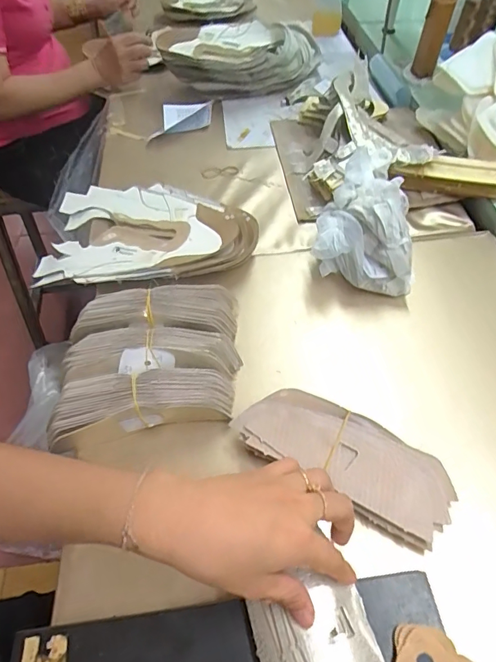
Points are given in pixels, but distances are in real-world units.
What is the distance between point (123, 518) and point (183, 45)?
2.884 feet

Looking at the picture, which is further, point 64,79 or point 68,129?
point 68,129

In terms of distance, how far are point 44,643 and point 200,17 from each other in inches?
50.78

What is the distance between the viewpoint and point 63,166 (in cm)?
93.3

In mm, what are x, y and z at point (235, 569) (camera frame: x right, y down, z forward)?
(-7, 138, 258)

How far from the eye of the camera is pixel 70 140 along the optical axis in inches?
40.59

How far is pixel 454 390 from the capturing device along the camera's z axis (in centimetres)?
47.1

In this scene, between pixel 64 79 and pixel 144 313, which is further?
pixel 64 79

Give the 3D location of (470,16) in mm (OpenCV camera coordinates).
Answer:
(418, -591, 857)

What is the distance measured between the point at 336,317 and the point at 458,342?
0.136 meters

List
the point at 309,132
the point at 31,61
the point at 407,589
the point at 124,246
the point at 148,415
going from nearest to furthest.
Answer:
the point at 407,589, the point at 148,415, the point at 124,246, the point at 309,132, the point at 31,61

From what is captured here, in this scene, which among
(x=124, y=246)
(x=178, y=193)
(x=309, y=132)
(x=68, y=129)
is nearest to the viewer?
(x=124, y=246)

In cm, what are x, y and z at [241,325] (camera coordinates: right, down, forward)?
(-0.8, -0.7, 52.3)

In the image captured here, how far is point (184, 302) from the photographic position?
0.477 metres

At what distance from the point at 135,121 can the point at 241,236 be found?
0.556 m

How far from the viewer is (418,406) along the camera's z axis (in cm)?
46.1

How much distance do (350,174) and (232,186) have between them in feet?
0.694

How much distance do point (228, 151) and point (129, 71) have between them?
1.010ft

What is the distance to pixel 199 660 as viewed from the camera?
30.6cm

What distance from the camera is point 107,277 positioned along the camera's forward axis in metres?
0.536

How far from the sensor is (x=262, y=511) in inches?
10.79

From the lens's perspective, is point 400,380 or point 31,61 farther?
point 31,61

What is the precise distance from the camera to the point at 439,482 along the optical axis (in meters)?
0.385
